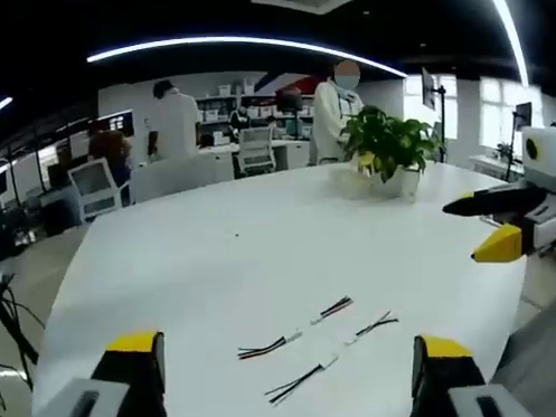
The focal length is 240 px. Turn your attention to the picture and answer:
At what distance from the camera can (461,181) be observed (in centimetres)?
103.5

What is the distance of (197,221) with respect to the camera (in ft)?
2.287

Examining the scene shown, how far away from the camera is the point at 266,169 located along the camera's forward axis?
136.55 inches

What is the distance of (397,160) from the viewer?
0.711 metres

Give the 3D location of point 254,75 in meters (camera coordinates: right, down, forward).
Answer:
(-0.730, -3.860, 6.034)

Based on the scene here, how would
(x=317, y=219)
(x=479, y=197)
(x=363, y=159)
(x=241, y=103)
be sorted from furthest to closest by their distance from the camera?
(x=241, y=103)
(x=363, y=159)
(x=317, y=219)
(x=479, y=197)

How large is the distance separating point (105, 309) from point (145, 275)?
0.407ft

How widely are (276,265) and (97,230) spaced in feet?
2.390

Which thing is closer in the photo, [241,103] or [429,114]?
[429,114]

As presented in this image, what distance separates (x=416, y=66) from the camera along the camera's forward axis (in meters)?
4.642

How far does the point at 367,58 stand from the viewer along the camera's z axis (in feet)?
15.618

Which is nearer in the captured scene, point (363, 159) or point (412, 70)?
point (363, 159)

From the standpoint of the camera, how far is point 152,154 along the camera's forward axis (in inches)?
99.46

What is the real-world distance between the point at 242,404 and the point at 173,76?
6477 millimetres

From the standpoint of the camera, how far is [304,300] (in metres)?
0.352

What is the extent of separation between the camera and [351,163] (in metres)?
0.969

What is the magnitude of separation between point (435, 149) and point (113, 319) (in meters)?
0.991

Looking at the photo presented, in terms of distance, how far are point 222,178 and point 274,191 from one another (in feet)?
7.492

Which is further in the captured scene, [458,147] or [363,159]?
[458,147]

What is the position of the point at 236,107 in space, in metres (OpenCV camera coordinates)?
(-1.139, -2.721, 5.899)

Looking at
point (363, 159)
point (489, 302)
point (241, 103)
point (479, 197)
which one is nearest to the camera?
point (479, 197)

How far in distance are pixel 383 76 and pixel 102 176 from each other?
7.031 metres

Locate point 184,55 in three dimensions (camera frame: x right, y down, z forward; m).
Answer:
(-2.240, -3.611, 4.348)
